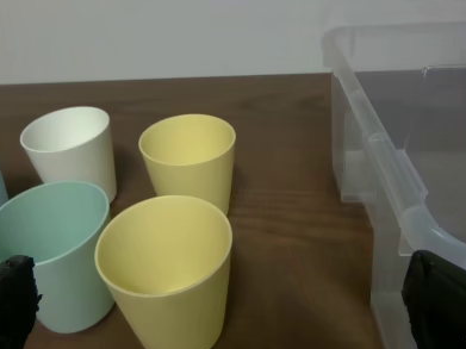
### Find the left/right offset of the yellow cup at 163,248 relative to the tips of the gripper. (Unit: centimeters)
Compared with the fingertips, the yellow cup at 163,248 sits off to the side by 3.1 centimeters to the left.

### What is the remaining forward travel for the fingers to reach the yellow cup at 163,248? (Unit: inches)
Counting only the direction the gripper points, the yellow cup at 163,248 is ahead of the jaw tips by 5.0 inches.

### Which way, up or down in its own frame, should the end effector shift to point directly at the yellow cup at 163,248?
For pointing at the yellow cup at 163,248, the required vertical shift in the gripper's frame is down.

